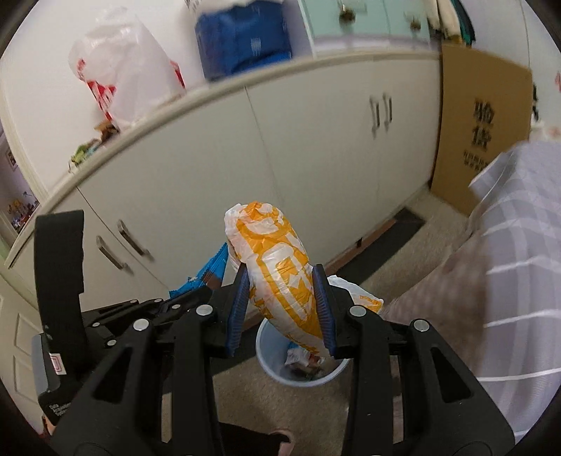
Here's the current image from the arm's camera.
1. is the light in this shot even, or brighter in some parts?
brighter toward the top
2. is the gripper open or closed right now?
it's closed around something, with the jaws held apart by it.
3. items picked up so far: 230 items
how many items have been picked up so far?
230 items
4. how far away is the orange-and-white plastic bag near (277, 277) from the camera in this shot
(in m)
0.11
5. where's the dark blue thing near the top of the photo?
it's on top of the white cabinets.
